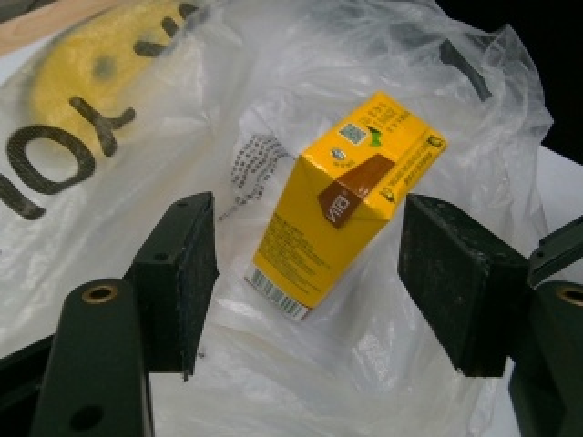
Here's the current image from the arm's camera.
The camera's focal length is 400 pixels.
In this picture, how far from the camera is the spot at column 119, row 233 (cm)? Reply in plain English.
The photo places the spot at column 119, row 233 at a depth of 22.2 centimeters.
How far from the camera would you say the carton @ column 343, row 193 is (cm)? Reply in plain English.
The distance between the lens and the carton @ column 343, row 193 is 14.4 centimeters.
